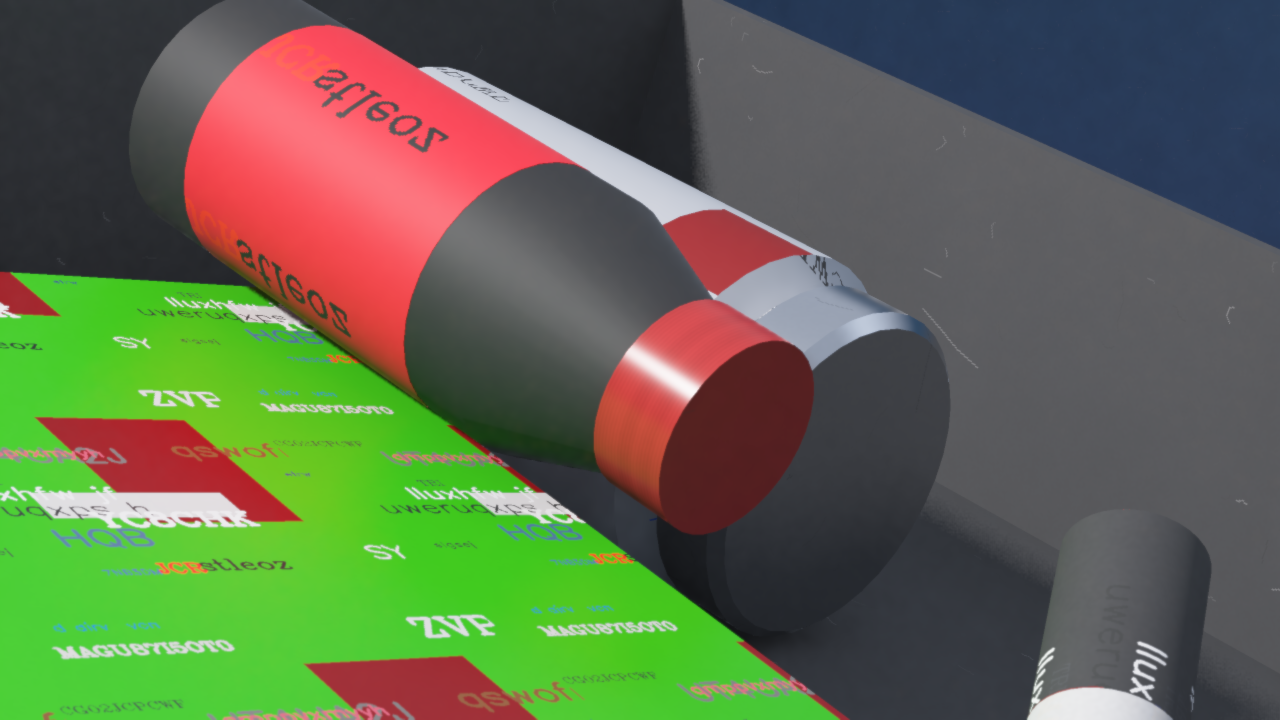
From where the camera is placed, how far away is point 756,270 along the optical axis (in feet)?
1.424

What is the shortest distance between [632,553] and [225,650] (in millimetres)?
143

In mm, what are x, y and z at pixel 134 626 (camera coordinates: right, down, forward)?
(-56, 29, 303)

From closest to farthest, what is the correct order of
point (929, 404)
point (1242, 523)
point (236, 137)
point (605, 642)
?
point (605, 642) < point (236, 137) < point (929, 404) < point (1242, 523)

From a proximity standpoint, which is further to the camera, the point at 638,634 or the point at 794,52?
the point at 794,52

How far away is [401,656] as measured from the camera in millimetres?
317

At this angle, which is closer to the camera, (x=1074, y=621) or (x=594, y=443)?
(x=1074, y=621)

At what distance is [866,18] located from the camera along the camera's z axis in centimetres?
434.9

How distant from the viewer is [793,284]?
437 millimetres

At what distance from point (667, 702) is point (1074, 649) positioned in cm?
4.9

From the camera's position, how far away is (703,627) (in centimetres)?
35.3

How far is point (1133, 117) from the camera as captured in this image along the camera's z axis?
4.090m

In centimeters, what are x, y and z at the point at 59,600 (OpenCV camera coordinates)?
(-6.4, 2.7, 30.4)

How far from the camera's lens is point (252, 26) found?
0.425 m

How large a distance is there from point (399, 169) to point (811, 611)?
107mm

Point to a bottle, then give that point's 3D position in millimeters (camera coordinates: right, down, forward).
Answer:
(464, 261), at (-25, -14, 383)

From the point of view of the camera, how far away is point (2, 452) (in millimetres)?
339

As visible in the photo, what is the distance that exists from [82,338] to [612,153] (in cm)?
11.6
